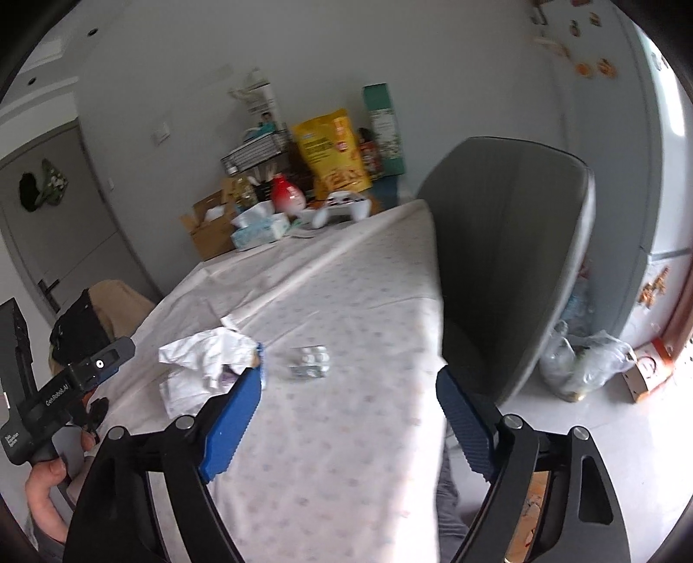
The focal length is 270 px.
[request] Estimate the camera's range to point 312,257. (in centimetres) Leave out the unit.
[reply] 48.4
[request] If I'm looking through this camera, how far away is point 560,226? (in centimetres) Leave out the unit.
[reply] 25.6
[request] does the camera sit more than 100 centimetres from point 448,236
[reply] nope
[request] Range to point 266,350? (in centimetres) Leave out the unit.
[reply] 34.6
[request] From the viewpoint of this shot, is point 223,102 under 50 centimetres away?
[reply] nope
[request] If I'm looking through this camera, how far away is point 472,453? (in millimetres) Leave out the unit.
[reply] 71
